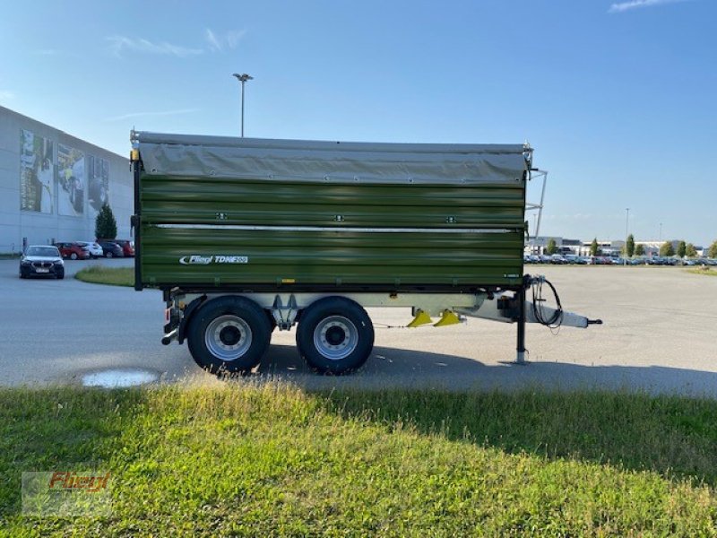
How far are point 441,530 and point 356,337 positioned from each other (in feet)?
13.3

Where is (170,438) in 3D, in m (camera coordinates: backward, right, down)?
(-4.24, -1.62, 1.45)

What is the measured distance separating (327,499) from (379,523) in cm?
41

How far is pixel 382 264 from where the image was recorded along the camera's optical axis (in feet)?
22.9

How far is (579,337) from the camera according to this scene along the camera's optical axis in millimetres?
10359

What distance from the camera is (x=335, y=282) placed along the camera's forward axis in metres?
6.95

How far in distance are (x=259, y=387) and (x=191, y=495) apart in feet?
8.05

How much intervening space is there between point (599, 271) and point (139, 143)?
151 feet

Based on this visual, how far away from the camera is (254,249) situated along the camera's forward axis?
6.80m

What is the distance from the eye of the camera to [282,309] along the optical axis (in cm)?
703

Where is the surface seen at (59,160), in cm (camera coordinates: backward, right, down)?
(-5225, -3168, -1154)

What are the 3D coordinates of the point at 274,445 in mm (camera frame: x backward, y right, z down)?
(-4129, -702, 1475)

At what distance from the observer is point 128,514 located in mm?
3098

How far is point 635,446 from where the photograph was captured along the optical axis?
4.36 m

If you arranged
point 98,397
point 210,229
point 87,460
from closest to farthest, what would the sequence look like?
point 87,460, point 98,397, point 210,229

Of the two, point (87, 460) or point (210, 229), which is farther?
point (210, 229)

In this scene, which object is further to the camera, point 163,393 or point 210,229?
point 210,229

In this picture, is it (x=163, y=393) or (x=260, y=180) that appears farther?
(x=260, y=180)

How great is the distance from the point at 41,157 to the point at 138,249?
52.8 metres

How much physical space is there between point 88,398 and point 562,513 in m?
4.60

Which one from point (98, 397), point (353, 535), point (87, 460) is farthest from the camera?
point (98, 397)

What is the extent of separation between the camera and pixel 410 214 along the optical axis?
22.8 ft

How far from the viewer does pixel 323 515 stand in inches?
124
